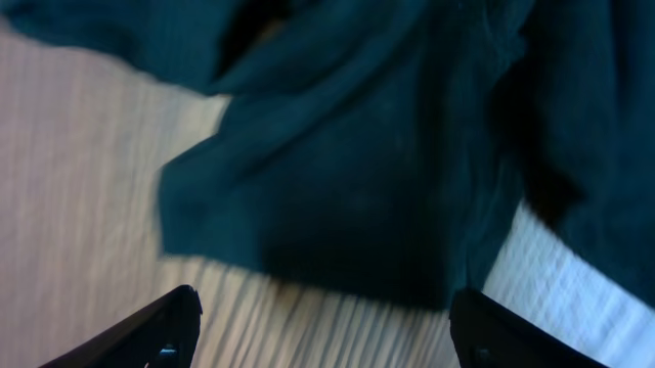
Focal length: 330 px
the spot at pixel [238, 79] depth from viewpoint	12.4 centimetres
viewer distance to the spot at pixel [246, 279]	13.9 centimetres
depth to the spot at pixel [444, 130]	11.2 centimetres
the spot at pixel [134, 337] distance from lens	6.4 centimetres
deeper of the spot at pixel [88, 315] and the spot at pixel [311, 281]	the spot at pixel [88, 315]
